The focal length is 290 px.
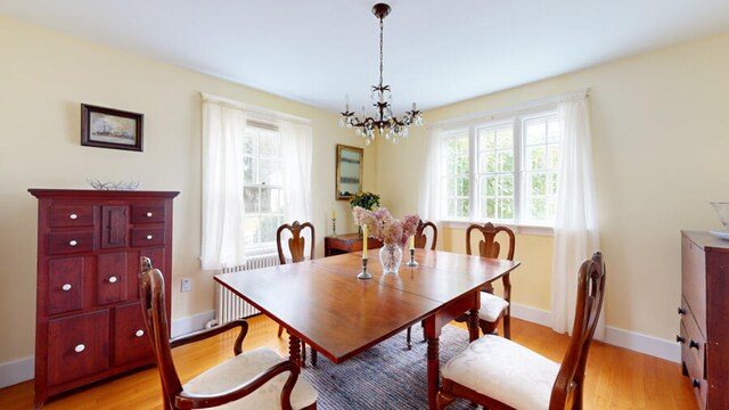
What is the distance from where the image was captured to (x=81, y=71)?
2213 millimetres

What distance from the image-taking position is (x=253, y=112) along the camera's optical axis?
310 centimetres

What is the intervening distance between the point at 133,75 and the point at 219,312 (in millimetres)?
2236

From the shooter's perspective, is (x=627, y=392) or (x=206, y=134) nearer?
(x=627, y=392)

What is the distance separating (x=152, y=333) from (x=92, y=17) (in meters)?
2.24

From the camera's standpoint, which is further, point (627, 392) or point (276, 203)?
point (276, 203)

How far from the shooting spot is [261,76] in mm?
2859

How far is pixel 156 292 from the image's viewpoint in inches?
37.2

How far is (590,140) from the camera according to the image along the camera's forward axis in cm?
262

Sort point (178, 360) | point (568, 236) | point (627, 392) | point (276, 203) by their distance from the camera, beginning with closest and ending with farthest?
point (627, 392) < point (178, 360) < point (568, 236) < point (276, 203)

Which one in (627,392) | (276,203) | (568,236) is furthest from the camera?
(276,203)

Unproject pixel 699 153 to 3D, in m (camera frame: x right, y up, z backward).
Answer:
(2.53, 0.39, -2.19)

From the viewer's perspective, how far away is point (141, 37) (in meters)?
2.17

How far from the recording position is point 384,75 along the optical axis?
2.83 meters

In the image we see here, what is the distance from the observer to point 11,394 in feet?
6.12

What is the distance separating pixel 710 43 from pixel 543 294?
237cm

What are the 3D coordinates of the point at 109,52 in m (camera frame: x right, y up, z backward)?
(-2.05, 1.22, -2.33)

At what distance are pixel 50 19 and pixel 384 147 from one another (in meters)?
3.46

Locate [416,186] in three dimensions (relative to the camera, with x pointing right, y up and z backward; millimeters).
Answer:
(714, 259, -3990)

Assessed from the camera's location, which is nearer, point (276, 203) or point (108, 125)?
point (108, 125)

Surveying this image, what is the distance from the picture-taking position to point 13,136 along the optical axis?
197cm

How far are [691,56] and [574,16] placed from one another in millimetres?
1165

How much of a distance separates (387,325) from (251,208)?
2506mm
